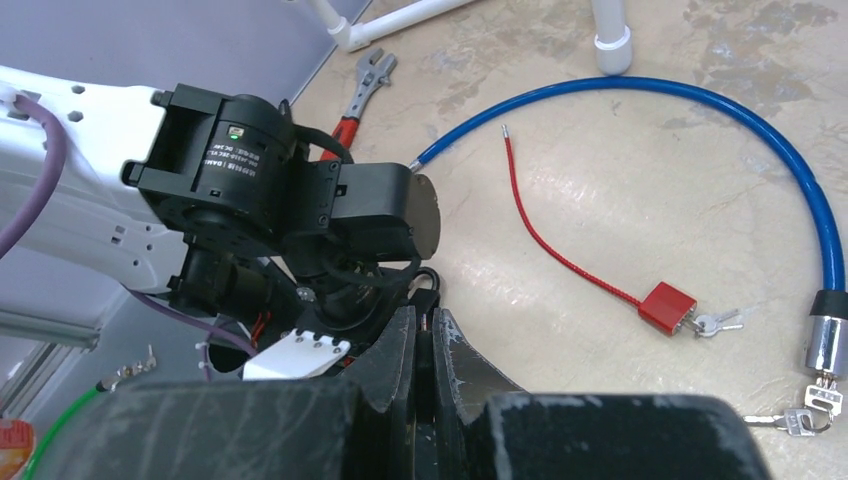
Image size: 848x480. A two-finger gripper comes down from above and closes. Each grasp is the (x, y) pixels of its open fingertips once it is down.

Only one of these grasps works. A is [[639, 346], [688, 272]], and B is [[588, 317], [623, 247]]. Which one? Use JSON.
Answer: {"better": "A", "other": "misses"}

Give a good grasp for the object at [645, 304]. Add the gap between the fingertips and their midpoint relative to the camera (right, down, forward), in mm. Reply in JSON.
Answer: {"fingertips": [[636, 330], [677, 279]], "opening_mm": 55, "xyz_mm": [189, 50, 363]}

